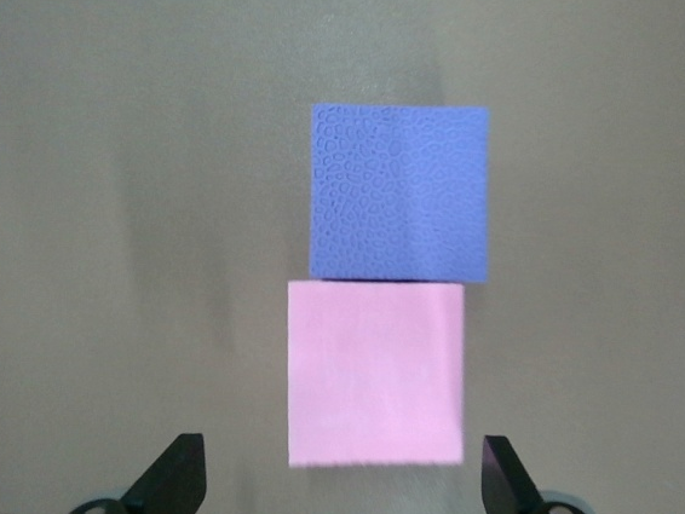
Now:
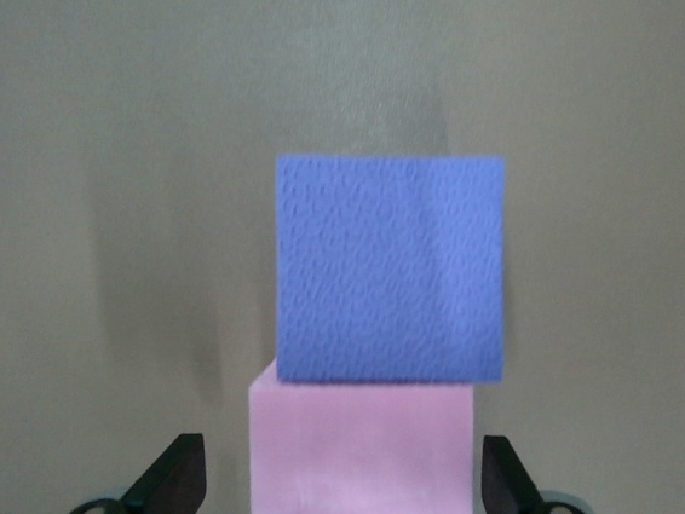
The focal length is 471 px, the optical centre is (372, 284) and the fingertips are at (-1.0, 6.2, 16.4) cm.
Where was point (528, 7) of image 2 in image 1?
[513, 0]
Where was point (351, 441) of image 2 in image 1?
[368, 327]
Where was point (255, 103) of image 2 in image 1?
[285, 76]
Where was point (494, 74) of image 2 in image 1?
[484, 54]
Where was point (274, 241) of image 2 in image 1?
[307, 172]
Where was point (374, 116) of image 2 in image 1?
[384, 88]
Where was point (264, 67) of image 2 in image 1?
[293, 46]
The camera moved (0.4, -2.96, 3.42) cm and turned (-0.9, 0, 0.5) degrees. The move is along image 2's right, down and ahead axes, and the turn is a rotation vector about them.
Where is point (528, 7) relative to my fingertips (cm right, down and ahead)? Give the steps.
Same point in image 1: (513, 0)
Lens distortion: small, but the shift is too small to rely on once the turn is undone
Depth ≈ 18.1 cm
Right of the camera ≈ 6.0 cm
Down from the camera ≈ -10.8 cm
Offset = (right, down, depth) − fingertips = (6.0, -10.8, 18.1) − (-1.0, 6.2, 16.4) = (7.0, -17.0, 1.7) cm
Would closing now pinch that exact spot? no
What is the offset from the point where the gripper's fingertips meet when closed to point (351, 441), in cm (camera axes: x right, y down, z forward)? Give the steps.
Same point in image 1: (368, 327)
Lens distortion: small
Corrected for the turn = (368, 327) rotated by (0.9, 0, -0.5) degrees = (368, 320)
Parallax in y = 320 − 441 = -121 px
Pixels from centre = 320 − 284 = 36 px
Depth = (focal length × move down − pixels from centre × move ahead) ÷ parallax = (471 × (-2.96) − 36 × 3.42) ÷ (-121) = (-1394.16 − 123.12) ÷ (-121) = -1517.28 ÷ (-121) = 12.5 cm
Right of the camera = (x − centre x) × depth ÷ focal length = (351 − 372) × 12.5 ÷ 471 = -0.6 cm
Down from the camera = (y − centre y) × depth ÷ focal length = (441 − 284) × 12.5 ÷ 471 = 4.2 cm
Offset = (right, down, depth) − fingertips = (-0.6, 4.2, 12.5) − (-1.0, 6.2, 16.4) = (0.4, -2.0, -3.9) cm
Would closing now pinch that exact spot? no
